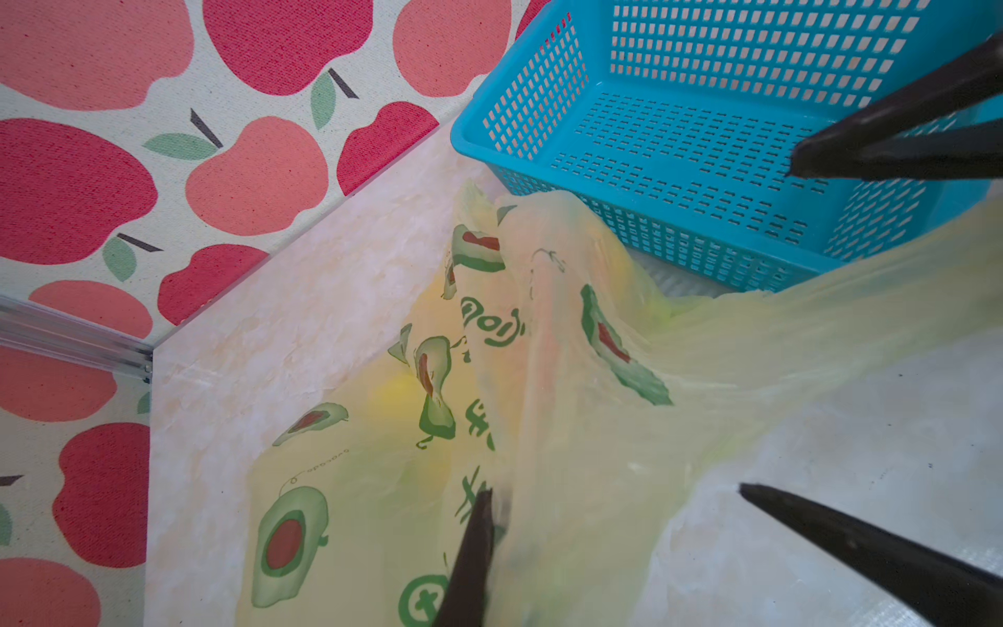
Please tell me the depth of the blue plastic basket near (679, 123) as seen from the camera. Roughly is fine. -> 39 cm
